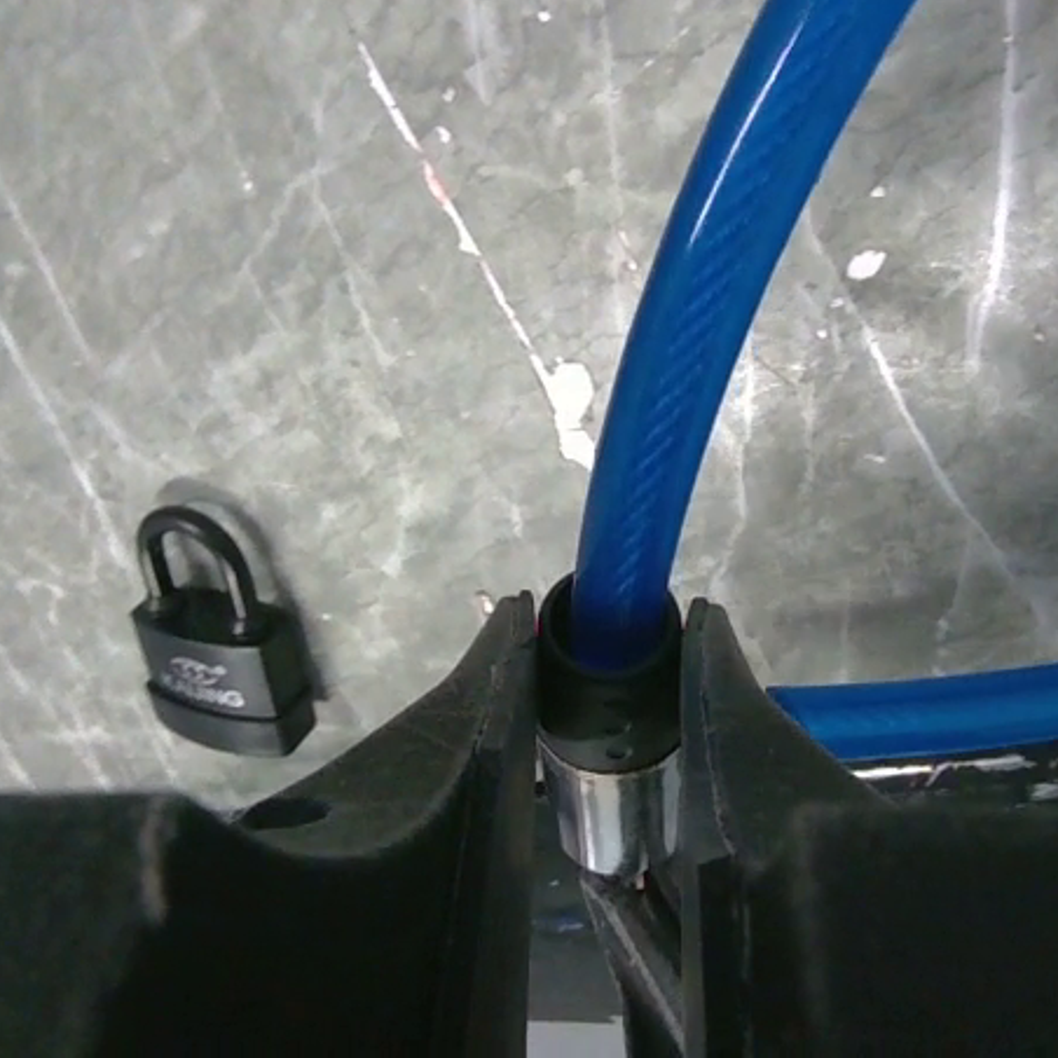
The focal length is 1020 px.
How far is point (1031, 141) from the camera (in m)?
0.186
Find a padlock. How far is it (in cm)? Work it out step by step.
Location: (216, 637)
Endpoints: (141, 648), (292, 616)
Span in pixels = sqrt((292 - 141)^2 + (648 - 616)^2) = 154 px
Actual span: about 5.1 cm
Distance from the camera = focal length * actual span / span in pixels = 1020 * 5.1 / 154 = 33.8 cm
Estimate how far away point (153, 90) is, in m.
0.242
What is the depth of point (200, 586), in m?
0.345
